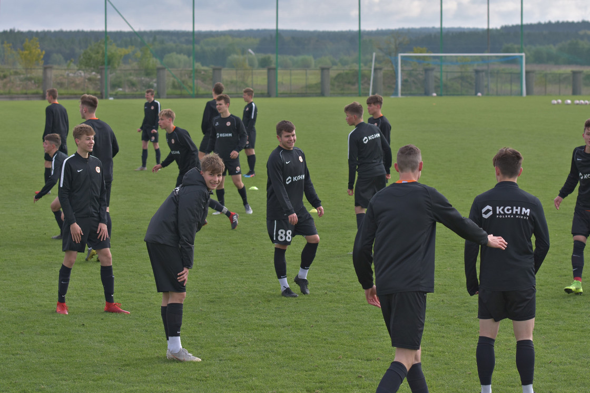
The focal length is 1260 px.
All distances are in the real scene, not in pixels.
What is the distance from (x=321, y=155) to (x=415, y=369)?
3037 cm

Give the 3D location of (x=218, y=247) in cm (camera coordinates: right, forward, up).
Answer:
(-114, 1878, -77)

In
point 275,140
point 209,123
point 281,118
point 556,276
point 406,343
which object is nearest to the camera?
point 406,343

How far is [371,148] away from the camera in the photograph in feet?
57.2

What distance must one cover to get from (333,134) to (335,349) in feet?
120

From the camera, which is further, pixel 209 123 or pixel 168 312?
pixel 209 123

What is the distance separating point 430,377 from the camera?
986 centimetres

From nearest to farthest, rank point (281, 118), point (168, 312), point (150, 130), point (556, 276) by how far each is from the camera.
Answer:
point (168, 312), point (556, 276), point (150, 130), point (281, 118)

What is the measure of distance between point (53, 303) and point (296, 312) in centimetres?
270

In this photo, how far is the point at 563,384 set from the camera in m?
9.57

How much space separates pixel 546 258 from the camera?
17.2 m

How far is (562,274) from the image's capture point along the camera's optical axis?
15.6 meters

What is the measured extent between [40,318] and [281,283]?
9.76ft

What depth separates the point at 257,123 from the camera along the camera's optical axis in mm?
52094

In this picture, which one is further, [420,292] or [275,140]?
[275,140]

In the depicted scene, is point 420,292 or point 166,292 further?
point 166,292

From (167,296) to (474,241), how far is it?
11.4 feet

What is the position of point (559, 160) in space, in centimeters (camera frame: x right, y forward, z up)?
(743, 3528, 100)

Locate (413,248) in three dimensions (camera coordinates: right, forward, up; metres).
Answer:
(0.75, 7.98, -0.33)

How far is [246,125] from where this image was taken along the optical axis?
30.1m

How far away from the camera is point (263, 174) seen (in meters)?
32.8

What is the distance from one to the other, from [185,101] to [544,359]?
66834 millimetres

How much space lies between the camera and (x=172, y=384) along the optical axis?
966 centimetres
